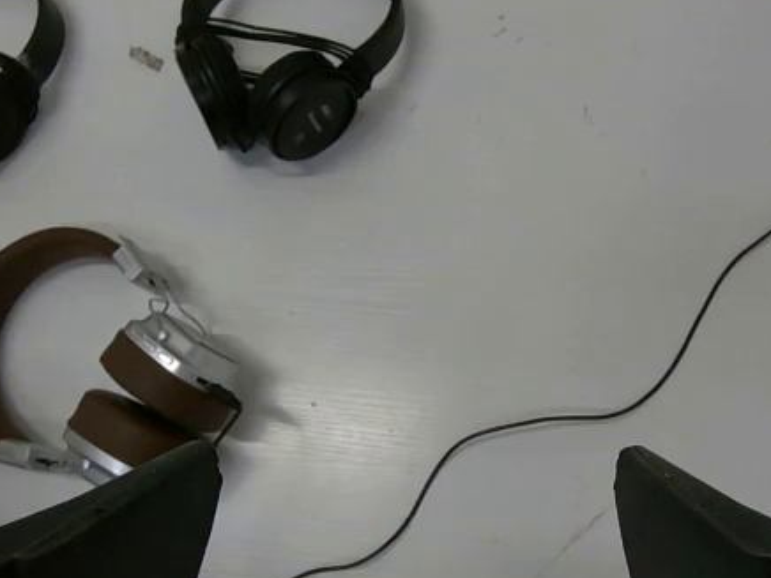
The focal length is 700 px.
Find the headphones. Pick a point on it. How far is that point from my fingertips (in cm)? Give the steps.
Where the fingertips would meet: at (412, 460), depth ≈ 14.9 cm
Headphones: at (296, 106), depth ≈ 41.6 cm
Forward = object depth − fingertip depth = 41.6 − 14.9 = 26.7 cm
Right of the fingertips ≈ -8.1 cm
Down from the fingertips ≈ -17.8 cm
Straight-line distance = √(forward² + right² + down²) = √(26.7² + (-8.1)² + (-17.8)²) = 33.1 cm
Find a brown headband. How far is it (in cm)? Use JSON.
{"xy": [25, 260], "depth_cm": 46.2}
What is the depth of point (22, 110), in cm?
48.3
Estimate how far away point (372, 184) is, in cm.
46.4
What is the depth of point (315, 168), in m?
0.471
